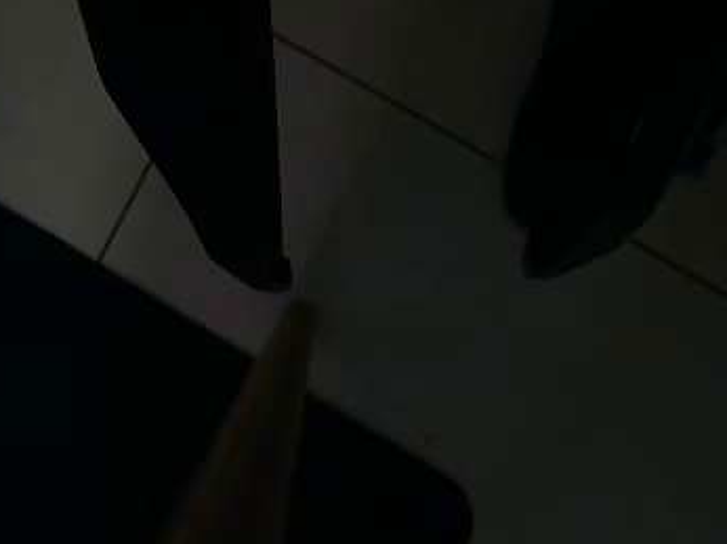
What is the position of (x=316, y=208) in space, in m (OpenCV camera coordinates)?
(-0.039, -0.050, 0.687)

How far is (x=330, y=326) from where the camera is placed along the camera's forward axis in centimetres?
68.3

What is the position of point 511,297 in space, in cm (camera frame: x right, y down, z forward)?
(11.6, 2.0, 66.5)

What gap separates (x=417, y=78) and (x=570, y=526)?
0.38 m

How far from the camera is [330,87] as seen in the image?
689mm

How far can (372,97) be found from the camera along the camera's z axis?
0.68 metres

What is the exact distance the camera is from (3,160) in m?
0.73

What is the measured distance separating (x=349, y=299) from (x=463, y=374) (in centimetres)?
11.0

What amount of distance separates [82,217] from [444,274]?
0.31m

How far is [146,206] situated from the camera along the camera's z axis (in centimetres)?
71.2

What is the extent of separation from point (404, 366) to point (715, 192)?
27.1 cm

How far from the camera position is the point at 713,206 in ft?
2.12

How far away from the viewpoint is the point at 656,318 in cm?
64.9

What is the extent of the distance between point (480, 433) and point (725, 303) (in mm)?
212

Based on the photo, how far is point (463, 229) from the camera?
0.67 m

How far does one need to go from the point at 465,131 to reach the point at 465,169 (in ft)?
0.10

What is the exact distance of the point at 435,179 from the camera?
0.68m

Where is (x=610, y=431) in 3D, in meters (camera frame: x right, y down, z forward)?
(0.194, 0.126, 0.652)
